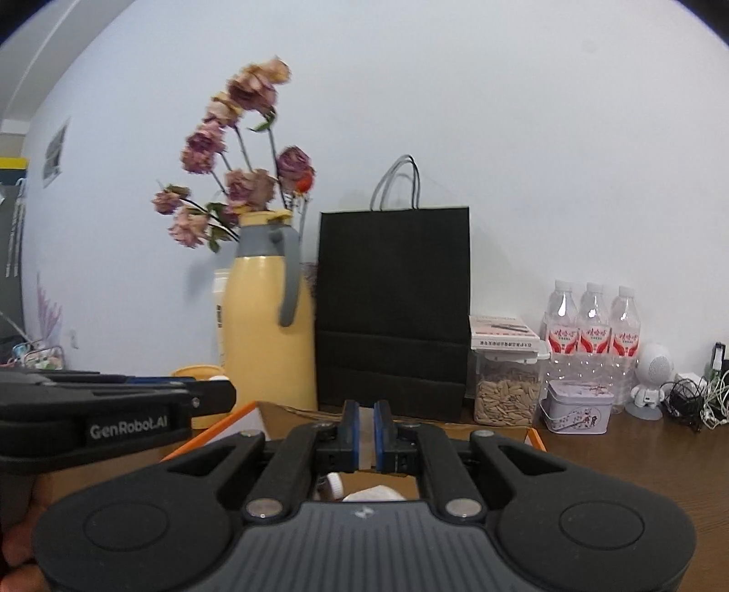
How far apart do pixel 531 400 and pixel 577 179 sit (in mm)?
403

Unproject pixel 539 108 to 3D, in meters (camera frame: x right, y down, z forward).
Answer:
(0.328, -0.414, 0.475)

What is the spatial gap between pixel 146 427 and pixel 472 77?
722mm

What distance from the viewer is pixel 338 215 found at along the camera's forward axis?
54.3 cm

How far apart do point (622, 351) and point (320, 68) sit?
0.837 meters

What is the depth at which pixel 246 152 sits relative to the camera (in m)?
0.683

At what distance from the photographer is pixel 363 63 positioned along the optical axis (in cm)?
56.0

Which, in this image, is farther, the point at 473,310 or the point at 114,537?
the point at 473,310

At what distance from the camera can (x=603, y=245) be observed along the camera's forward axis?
48.9 centimetres

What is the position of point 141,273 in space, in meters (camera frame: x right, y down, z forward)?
(-0.697, -0.173, 0.877)

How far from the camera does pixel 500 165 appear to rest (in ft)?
1.729

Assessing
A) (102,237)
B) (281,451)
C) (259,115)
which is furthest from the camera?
(102,237)

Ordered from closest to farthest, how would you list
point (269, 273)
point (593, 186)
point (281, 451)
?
point (281, 451), point (269, 273), point (593, 186)

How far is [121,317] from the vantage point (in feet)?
3.122

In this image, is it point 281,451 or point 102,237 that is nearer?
point 281,451

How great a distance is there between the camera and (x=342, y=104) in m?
0.595

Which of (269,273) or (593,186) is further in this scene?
(593,186)

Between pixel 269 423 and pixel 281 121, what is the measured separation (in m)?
0.636

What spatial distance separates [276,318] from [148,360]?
767mm

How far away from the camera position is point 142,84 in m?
0.775

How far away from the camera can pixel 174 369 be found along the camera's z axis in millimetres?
883

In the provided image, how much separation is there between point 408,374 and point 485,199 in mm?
338

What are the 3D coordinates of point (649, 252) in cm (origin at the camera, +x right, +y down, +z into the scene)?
(53.0, -14.2, 45.5)
